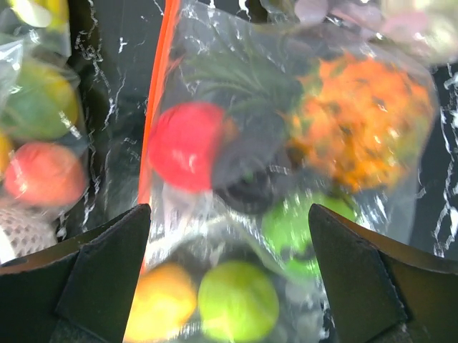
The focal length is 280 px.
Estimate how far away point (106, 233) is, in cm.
10.3
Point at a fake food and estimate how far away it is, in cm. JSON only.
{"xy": [164, 301], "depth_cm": 25.1}
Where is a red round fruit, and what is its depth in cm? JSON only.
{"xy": [45, 175], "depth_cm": 24.9}
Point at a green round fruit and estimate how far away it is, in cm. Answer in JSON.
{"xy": [237, 298], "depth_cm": 23.1}
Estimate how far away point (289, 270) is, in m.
0.225
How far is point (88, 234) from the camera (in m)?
0.102
